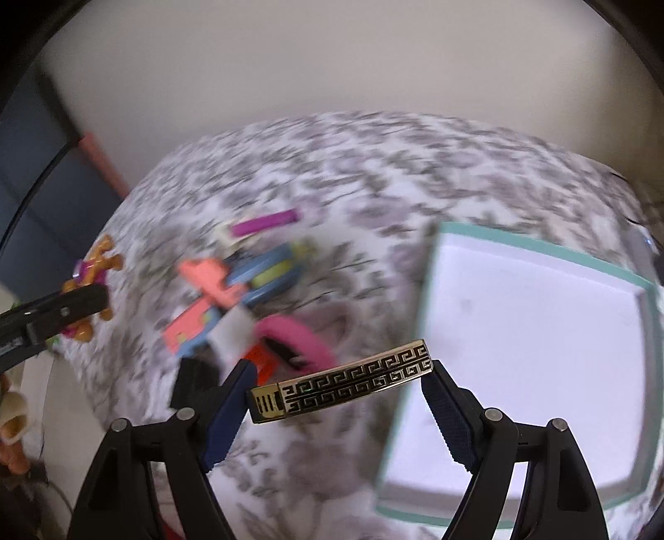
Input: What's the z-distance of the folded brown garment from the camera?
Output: no folded brown garment in view
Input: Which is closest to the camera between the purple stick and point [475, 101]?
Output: the purple stick
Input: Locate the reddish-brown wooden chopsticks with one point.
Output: no reddish-brown wooden chopsticks in this image
